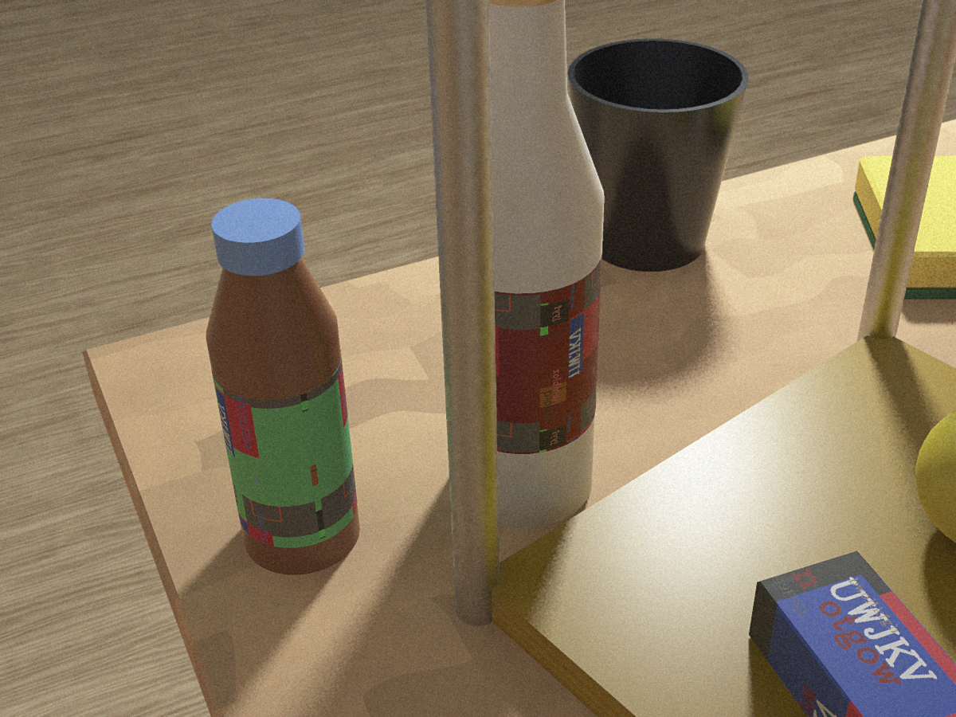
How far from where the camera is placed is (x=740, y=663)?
432 millimetres

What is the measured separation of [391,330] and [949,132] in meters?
0.40

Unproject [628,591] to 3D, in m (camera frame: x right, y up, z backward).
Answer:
(0.055, -0.086, -0.460)

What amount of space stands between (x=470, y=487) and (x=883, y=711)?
0.489 ft

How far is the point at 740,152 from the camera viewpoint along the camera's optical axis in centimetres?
209.7

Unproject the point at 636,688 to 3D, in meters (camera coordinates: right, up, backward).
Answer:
(0.054, -0.112, -0.424)

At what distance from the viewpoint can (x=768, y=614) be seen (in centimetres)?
42.3

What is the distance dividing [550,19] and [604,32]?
220.9cm

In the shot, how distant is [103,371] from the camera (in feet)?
1.99

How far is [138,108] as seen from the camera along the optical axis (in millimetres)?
2289

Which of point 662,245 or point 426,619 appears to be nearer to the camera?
point 426,619

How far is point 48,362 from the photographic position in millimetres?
1660

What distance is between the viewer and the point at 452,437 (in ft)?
1.38

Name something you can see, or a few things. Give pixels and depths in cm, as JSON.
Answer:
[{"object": "cup", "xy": [657, 147], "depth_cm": 61.1}]

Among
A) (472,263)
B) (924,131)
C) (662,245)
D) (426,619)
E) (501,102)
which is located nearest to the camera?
(472,263)

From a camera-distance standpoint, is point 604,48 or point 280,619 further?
point 604,48

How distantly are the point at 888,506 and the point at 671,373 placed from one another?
0.13m

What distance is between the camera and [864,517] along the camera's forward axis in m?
0.49
